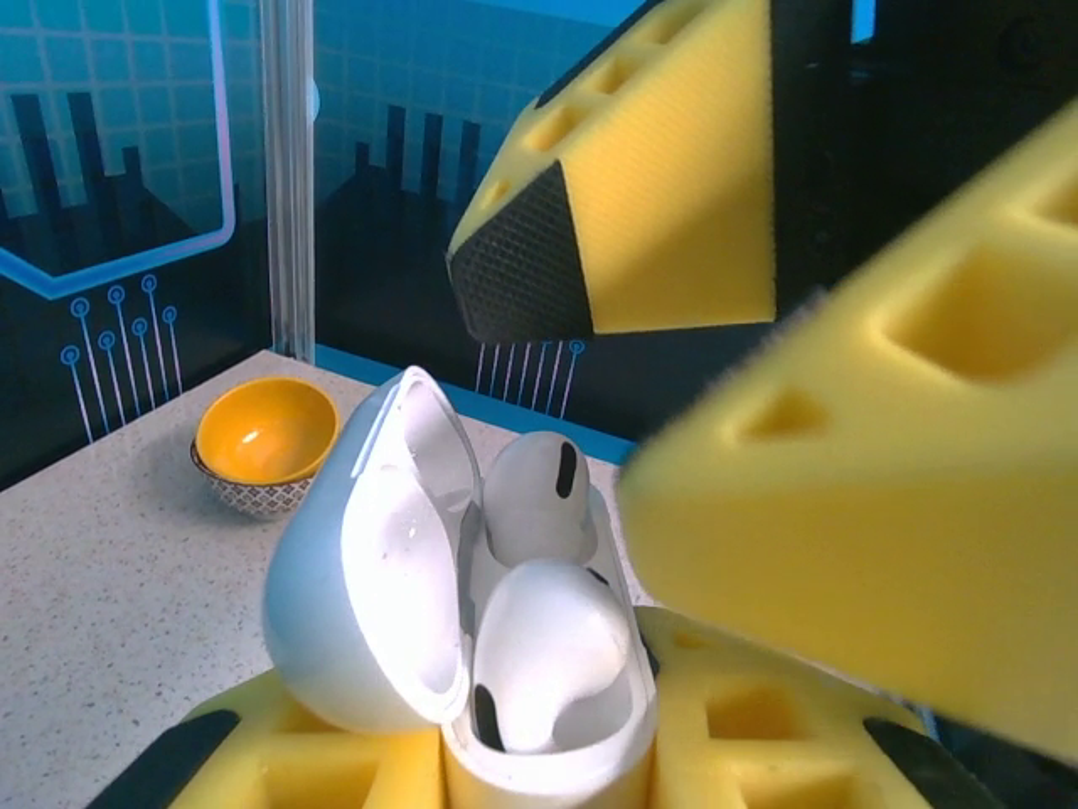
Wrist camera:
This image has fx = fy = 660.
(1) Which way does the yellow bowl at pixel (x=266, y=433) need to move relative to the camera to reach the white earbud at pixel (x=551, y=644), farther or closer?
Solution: closer
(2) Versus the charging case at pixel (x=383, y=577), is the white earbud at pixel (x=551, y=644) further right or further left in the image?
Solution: right
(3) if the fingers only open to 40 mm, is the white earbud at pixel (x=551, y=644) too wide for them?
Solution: no
